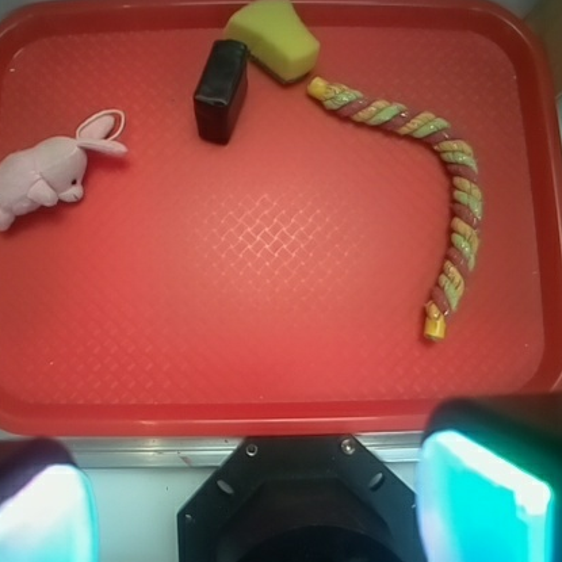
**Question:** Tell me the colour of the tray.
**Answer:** The tray is red.

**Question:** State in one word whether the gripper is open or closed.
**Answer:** Open

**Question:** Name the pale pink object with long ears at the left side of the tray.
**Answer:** It is a toy rabbit.

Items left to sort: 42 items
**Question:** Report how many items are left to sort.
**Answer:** There are 42 items left to sort.

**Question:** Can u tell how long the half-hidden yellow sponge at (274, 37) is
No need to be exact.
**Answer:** 6 cm end to end.

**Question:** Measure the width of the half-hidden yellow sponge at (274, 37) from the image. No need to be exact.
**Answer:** Just about 4 cm.

